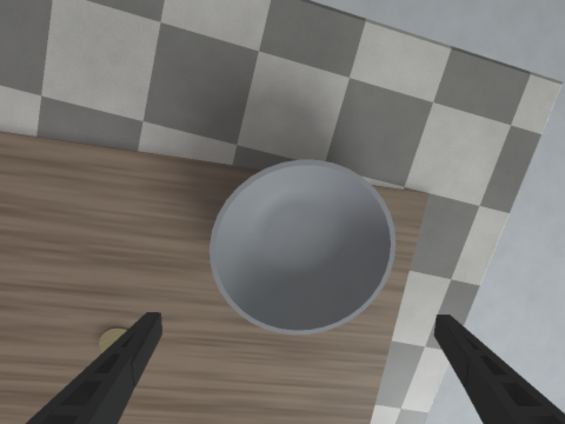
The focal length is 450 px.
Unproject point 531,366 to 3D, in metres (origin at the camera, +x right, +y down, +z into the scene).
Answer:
(0.730, 0.454, 1.287)

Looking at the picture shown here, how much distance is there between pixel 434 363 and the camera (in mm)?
322

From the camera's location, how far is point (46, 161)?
257 mm

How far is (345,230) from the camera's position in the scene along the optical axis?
0.915 feet

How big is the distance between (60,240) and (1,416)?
0.132 m

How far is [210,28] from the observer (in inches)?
9.66

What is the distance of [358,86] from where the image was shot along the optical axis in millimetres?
261

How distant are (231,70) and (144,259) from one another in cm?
12.5

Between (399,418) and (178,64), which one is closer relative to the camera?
(178,64)

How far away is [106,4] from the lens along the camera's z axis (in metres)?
0.238

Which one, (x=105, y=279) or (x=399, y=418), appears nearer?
(x=105, y=279)

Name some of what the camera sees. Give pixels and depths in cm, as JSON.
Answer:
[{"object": "bowl", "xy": [303, 246], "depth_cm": 28.1}]

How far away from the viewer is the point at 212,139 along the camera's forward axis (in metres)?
0.263

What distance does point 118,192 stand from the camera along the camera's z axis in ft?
0.871

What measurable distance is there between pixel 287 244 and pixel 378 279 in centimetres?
5.9

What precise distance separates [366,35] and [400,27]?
822mm

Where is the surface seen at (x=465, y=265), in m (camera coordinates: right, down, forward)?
(0.125, 0.036, 0.301)
